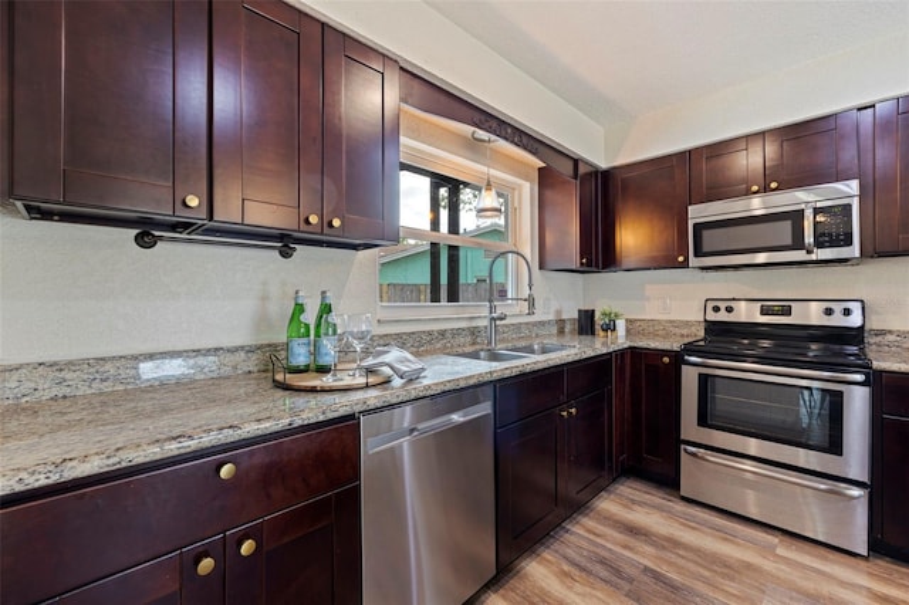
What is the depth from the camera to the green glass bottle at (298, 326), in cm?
148.2
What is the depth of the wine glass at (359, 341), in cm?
144.8
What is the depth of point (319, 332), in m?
1.506
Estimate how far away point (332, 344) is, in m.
1.538
